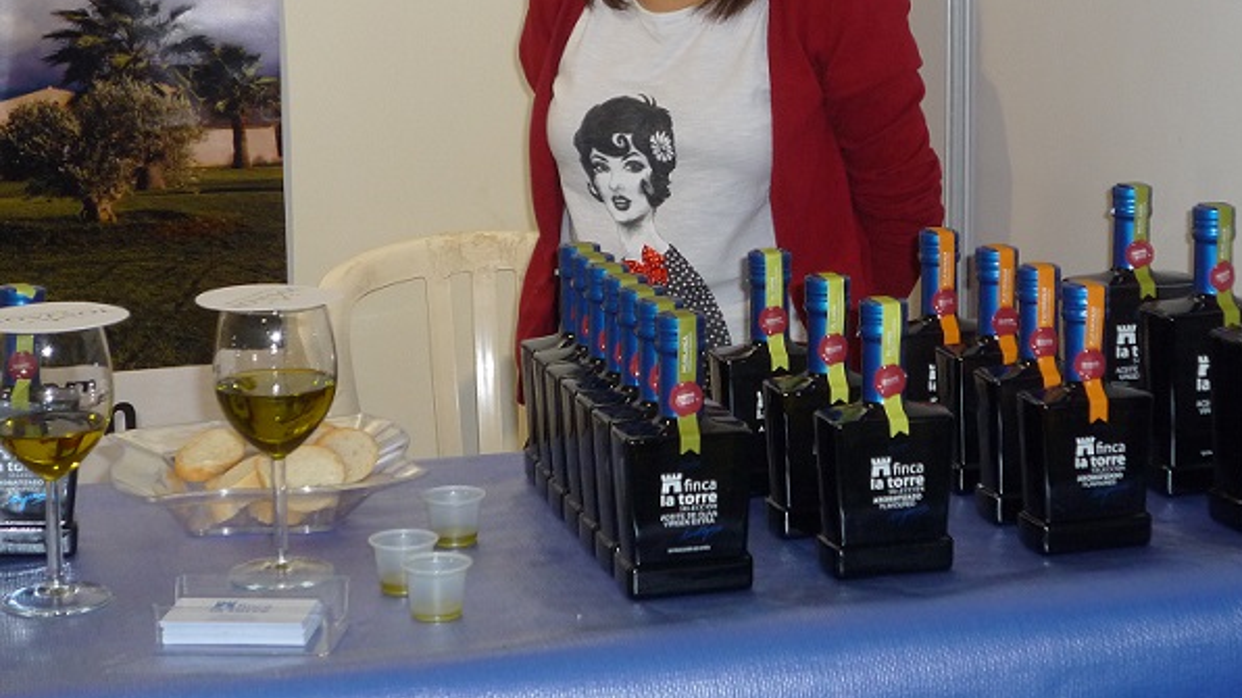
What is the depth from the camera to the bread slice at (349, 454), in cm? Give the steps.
Edge pixels: (329, 427), (366, 477)
Actual size across the line of sight ≈ 4.5 cm
Size in the image = √((366 − 329)² + (477 − 427)²) = 62 px
Focal length ≈ 2500 px
Depth = focal length × actual size / size in the image = 2500 × 4.5 / 62 = 181.5 cm
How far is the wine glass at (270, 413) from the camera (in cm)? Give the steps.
Edge pixels: (259, 285), (297, 591)
Actual size across the line of sight ≈ 20.2 cm
Size in the image = √((297 − 259)² + (591 − 285)²) = 308 px
Depth = focal length × actual size / size in the image = 2500 × 20.2 / 308 = 164.0 cm
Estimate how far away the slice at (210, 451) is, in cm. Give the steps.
Edge pixels: (176, 476), (236, 433)
Actual size across the line of sight ≈ 5.3 cm
Size in the image = √((236 − 176)² + (476 − 433)²) = 74 px
Depth = focal length × actual size / size in the image = 2500 × 5.3 / 74 = 179.1 cm
